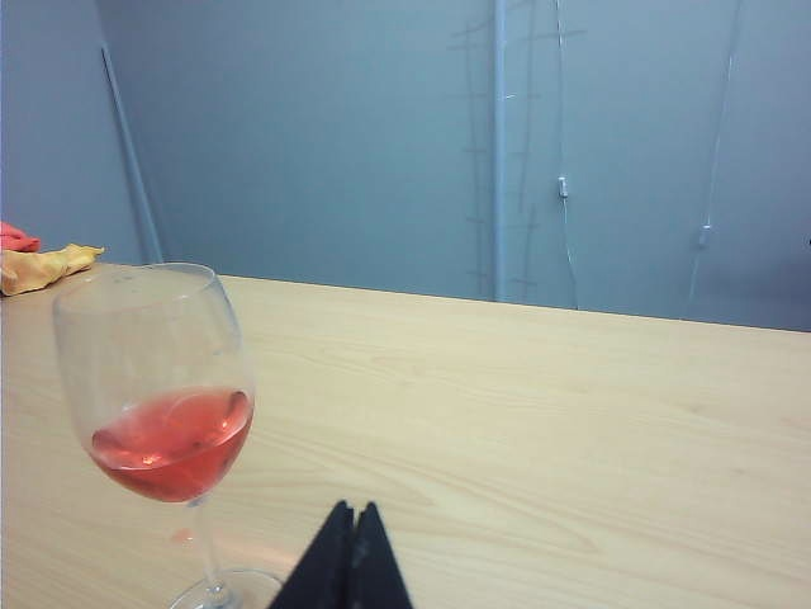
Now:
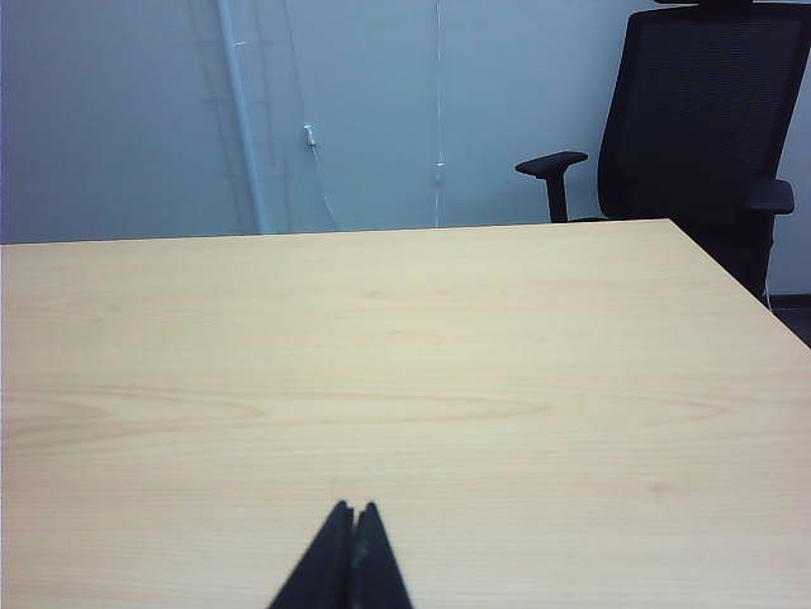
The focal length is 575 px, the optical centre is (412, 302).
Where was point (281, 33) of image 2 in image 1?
[552, 87]
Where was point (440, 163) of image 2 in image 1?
[707, 225]
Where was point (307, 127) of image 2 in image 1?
[561, 179]
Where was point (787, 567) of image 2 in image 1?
out of view
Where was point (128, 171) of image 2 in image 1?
[388, 210]
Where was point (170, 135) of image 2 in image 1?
[430, 180]
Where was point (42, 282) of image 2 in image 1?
[348, 330]
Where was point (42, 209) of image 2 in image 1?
[313, 237]
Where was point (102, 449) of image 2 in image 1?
[434, 548]
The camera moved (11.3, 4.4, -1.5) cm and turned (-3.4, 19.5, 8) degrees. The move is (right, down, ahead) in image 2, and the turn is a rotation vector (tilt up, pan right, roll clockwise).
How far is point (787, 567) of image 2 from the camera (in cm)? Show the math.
In image 1: out of view, so can't triangulate
Depth ≈ 27.5 cm
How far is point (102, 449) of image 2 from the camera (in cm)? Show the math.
In image 1: (434, 548)
Lens distortion: small
With the camera's turn undone = (434, 548) rotated by (3.4, -19.5, -8) degrees = (268, 525)
Parallax in x = 268 - 102 = 166 px
Pixels from centre = 268 - 412 = -144 px
Depth = (focal length × move right - pixels from centre × move ahead) / parallax = (575 × 11.3 - (-144) × (-1.5)) / 166 = (6497.5 - 216) / 166 = 6281.5 / 166 = 37.8 cm
